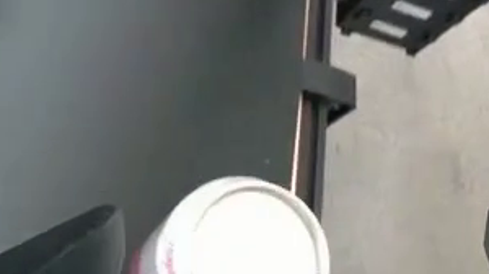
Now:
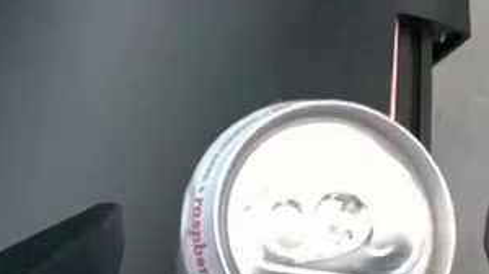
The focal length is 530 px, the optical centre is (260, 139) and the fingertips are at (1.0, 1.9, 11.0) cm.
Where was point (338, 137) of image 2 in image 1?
[263, 206]
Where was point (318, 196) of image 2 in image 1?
[249, 249]
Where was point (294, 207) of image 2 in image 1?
[233, 250]
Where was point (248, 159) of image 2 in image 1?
[205, 217]
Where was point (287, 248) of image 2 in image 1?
out of view
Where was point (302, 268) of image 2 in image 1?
out of view
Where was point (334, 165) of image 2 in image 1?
[259, 225]
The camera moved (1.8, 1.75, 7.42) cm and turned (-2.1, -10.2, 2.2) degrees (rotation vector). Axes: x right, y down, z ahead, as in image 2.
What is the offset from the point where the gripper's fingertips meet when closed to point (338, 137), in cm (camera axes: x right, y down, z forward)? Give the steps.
Same point in image 1: (263, 206)
Lens distortion: small
Without the rotation = (263, 206) rotated by (2.1, 10.2, -2.2) degrees = (361, 185)
Disparity in y = 185 − 137 = 48 px
Pixels from centre = 185 − 139 = 46 px
Depth = (focal length × move down − pixels from centre × move ahead) ÷ disparity = (530 × 1.75 − 46 × 7.42) ÷ 48 = (927.5 − 341.32) ÷ 48 = 586.18 ÷ 48 = 12.2 cm
Right of the camera = (x − centre x) × depth ÷ focal length = (338 − 260) × 12.2 ÷ 530 = 1.8 cm
Down from the camera = (y − centre y) × depth ÷ focal length = (137 − 139) × 12.2 ÷ 530 = 0.0 cm
From the fingertips = (right, down, depth) − fingertips = (1.8, 0.0, 12.2) − (1.0, 1.9, 11.0) = (0.8, -1.9, 1.2) cm
Would closing now pinch that exact spot? no
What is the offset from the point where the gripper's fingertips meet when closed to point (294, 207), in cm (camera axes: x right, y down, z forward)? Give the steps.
Same point in image 1: (233, 250)
Lens distortion: small
Without the rotation = (233, 250) rotated by (2.1, 10.2, -2.2) degrees = (332, 230)
Disparity in x = 332 − 294 = 38 px
Pixels from centre = 332 − 260 = 72 px
Depth = (focal length × move right − pixels from centre × move ahead) ÷ disparity = (530 × 1.8 − 72 × 7.42) ÷ 38 = (954 − 534.24) ÷ 38 = 419.76 ÷ 38 = 11.0 cm
Right of the camera = (x − centre x) × depth ÷ focal length = (294 − 260) × 11.0 ÷ 530 = 0.7 cm
Down from the camera = (y − centre y) × depth ÷ focal length = (207 − 139) × 11.0 ÷ 530 = 1.4 cm
From the fingertips = (right, down, depth) − fingertips = (0.7, 1.4, 11.0) − (1.0, 1.9, 11.0) = (-0.3, -0.5, 0.0) cm
Would closing now pinch that exact spot? yes
